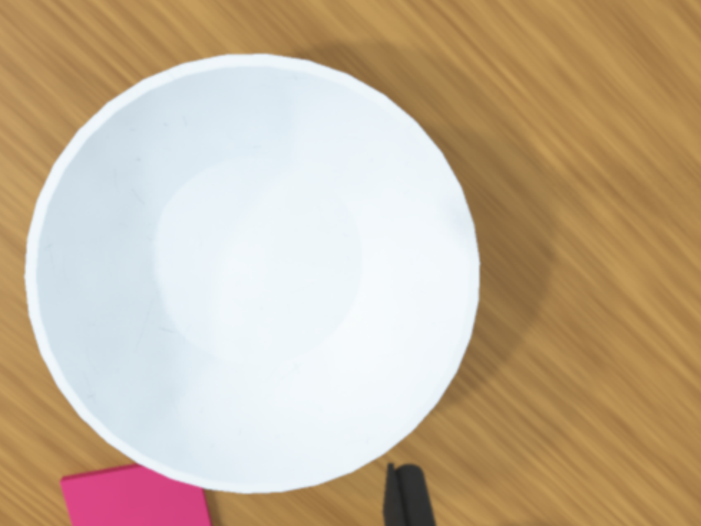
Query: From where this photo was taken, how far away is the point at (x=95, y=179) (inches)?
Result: 8.6 inches
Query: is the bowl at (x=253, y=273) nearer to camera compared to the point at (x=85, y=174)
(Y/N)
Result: N
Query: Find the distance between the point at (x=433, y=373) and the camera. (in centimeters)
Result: 23.4 centimeters
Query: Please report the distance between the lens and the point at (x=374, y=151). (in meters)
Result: 0.229 meters
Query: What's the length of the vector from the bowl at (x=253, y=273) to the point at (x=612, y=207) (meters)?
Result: 0.127 meters
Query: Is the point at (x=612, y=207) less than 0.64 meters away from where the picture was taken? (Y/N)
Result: Y
